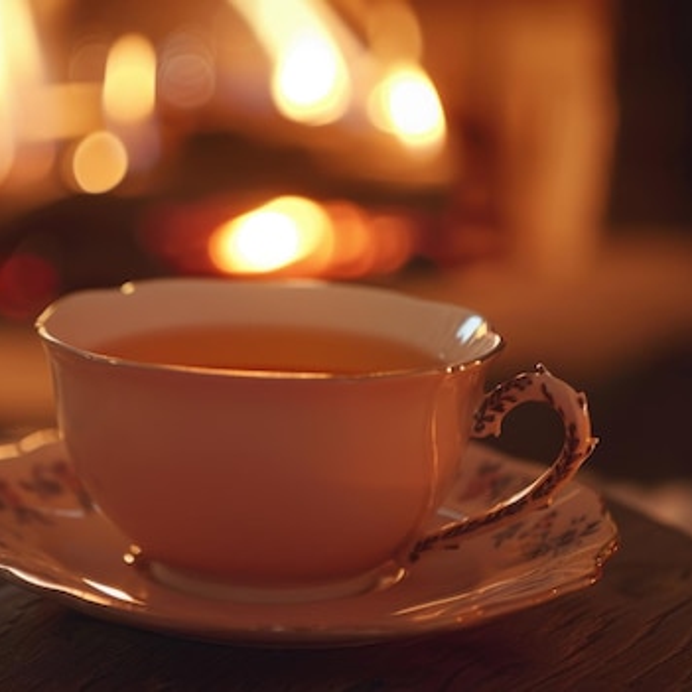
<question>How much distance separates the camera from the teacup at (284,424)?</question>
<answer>In camera coordinates, the teacup at (284,424) has a depth of 47.6 cm.</answer>
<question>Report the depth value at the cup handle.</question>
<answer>The depth of the cup handle is 49.6 cm.</answer>
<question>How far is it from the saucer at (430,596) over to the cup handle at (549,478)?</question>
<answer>distance from the saucer at (430,596) to the cup handle at (549,478) is roughly 3.5 cm</answer>
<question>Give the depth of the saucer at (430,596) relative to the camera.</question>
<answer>The camera sees the saucer at (430,596) at a depth of 49.5 cm.</answer>
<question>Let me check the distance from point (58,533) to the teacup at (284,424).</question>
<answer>The estimated distance from the teacup at (284,424) to point (58,533) is 7.7 cm.</answer>
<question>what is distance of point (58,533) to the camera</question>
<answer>From the lens, point (58,533) is about 53.0 cm away.</answer>
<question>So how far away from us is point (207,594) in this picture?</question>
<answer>From where the picture was taken, point (207,594) is about 49.4 cm away.</answer>
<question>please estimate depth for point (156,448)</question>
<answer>The depth at point (156,448) is 48.6 cm.</answer>
